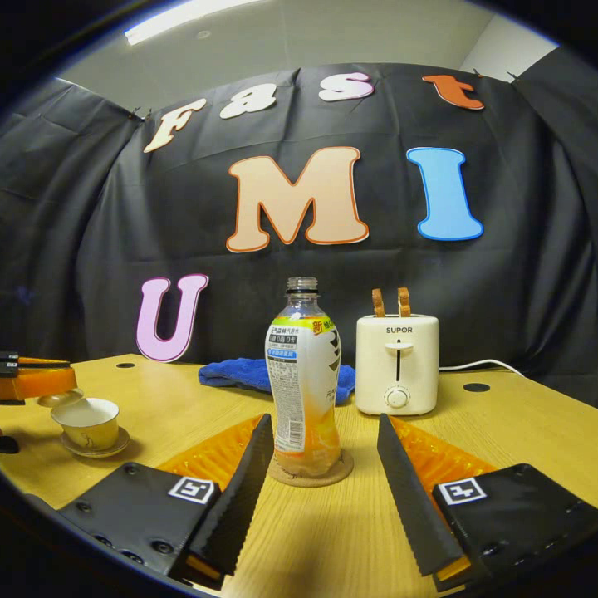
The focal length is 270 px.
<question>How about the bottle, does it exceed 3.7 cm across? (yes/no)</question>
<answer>Yes.</answer>
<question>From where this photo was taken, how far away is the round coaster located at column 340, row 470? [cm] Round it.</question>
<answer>Roughly 22 cm.</answer>
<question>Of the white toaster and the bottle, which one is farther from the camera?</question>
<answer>The white toaster.</answer>
